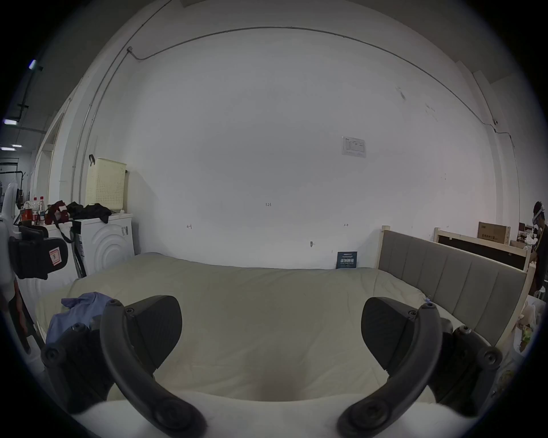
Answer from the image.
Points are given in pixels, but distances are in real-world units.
**Could you work out the distance between the point at (162,154) and the point at (232,176)?**
About 73.0 cm.

**If I'm looking through this camera, how far away is the point at (321,263)?**
About 118.9 cm.

**What is the depth value of the point at (162,154)?**
About 114.2 cm.

**What's the depth to the point at (213,272)?**
About 96.9 cm.

**Is the distance from the camera to the point at (249,163) smaller than the distance from the camera to the point at (256,347)? Yes or no?**
No.

**Need depth of the point at (232,176) from the camera.**
About 115.3 cm.

**please estimate depth for the point at (214,82)**
About 107.4 cm.

